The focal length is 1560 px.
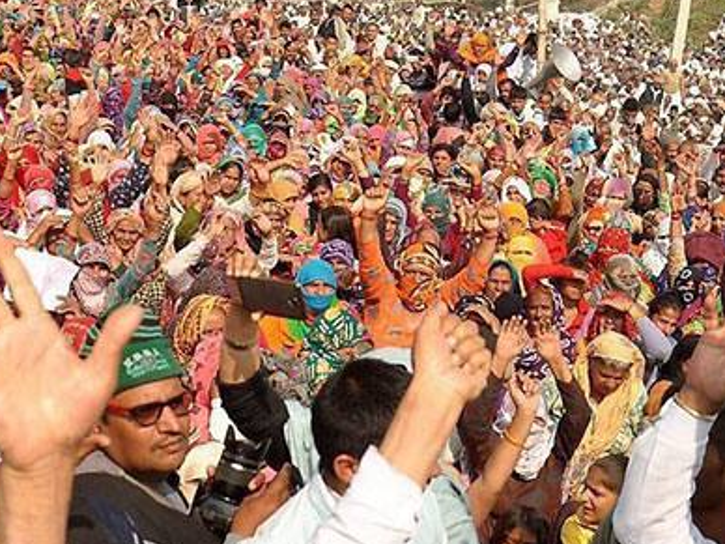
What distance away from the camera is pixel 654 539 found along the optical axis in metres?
2.96

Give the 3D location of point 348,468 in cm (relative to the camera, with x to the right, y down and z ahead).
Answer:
(-3, 40, 317)

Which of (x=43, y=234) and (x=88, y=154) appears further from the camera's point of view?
(x=88, y=154)

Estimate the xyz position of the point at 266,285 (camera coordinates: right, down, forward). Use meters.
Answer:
(-0.31, 0.04, 5.04)

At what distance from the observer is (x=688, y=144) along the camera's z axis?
1702 cm

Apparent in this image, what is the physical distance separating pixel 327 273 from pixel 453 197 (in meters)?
4.54

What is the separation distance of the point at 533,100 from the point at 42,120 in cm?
888

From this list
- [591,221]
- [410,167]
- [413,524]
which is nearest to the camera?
[413,524]

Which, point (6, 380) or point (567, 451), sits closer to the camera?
point (6, 380)

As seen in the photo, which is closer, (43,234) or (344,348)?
(344,348)

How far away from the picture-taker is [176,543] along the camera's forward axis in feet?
11.0

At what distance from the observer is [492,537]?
5.60 metres

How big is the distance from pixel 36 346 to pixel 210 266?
21.2ft

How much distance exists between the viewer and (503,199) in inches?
450

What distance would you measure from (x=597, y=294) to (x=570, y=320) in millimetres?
581

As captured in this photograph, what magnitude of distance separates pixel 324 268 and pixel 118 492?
4003 millimetres

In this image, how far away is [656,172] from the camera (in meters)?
13.0

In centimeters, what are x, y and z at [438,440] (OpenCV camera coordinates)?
(11, 23, 216)

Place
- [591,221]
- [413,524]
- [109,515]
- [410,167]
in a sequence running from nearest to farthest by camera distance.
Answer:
[413,524] < [109,515] < [591,221] < [410,167]

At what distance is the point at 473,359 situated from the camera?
2.22m

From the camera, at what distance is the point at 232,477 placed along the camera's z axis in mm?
4711

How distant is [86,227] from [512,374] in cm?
435

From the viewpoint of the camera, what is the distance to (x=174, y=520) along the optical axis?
136 inches
